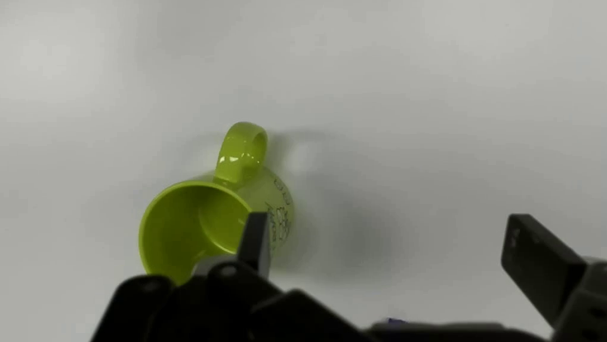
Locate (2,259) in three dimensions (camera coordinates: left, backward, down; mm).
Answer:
(287, -420, 84)

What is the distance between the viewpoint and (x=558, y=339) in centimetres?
8.2

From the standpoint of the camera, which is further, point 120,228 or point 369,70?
point 120,228

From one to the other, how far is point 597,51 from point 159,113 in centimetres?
33.6

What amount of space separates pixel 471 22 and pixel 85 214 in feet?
1.179

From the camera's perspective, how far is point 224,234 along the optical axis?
362 millimetres

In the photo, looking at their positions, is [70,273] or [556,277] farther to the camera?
[70,273]

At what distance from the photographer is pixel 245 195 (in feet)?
0.917

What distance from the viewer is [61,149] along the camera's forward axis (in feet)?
1.281

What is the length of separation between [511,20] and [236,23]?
0.672ft

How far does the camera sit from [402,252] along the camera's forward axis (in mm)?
354

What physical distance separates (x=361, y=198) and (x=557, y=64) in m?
0.172

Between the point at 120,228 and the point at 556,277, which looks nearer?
the point at 556,277

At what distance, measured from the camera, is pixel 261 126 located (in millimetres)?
358

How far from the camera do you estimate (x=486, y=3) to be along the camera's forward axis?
1.035ft

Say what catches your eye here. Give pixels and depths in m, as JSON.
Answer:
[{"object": "mug", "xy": [278, 199], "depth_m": 0.329}]

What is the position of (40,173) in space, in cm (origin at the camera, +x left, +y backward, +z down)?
(23.7, -39.8, 0.2)

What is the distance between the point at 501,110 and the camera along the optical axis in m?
0.325
